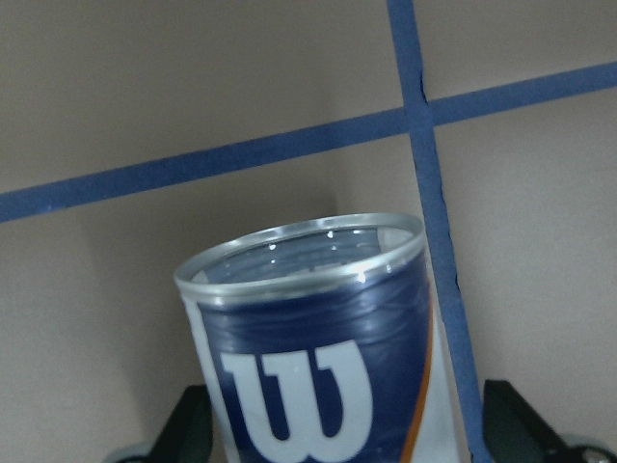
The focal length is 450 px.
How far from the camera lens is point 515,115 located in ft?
0.580

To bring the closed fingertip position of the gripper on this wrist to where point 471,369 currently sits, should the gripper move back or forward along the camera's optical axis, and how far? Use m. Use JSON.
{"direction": "forward", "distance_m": 0.031}

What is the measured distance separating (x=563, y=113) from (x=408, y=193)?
0.072 meters

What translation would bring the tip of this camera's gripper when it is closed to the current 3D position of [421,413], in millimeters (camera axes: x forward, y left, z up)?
(1, -28, -7)

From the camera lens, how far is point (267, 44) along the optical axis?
0.526 feet

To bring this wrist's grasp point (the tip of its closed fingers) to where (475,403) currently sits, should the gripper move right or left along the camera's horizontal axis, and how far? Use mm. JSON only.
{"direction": "right", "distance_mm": 38}

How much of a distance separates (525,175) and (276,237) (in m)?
0.104

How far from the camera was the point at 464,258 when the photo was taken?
0.183 m

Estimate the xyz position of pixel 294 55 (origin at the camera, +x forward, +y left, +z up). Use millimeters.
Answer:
(162, 7, 63)

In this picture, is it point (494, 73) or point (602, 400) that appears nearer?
point (494, 73)

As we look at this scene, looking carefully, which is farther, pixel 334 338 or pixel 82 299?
pixel 82 299

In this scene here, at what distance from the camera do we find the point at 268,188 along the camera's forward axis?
16.8cm

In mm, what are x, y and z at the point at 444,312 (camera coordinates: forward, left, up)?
(185, -54, -35)

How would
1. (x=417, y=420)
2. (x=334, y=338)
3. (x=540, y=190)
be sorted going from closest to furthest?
(x=334, y=338) < (x=417, y=420) < (x=540, y=190)

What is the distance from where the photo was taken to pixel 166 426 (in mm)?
117

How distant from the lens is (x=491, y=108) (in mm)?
175

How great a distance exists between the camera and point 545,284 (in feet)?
0.622

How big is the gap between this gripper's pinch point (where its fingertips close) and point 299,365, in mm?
41

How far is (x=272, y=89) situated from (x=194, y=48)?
1.20 inches

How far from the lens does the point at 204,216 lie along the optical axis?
0.545 feet

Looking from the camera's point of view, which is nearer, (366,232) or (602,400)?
(366,232)

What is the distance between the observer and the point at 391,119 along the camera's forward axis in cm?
17.0

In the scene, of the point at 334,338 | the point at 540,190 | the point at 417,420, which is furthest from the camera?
the point at 540,190

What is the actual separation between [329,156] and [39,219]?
107mm

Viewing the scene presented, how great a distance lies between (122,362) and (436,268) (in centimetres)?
12.8

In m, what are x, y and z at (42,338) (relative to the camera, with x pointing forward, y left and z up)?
(0.165, 0.101, -0.041)

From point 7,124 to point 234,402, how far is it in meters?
0.122
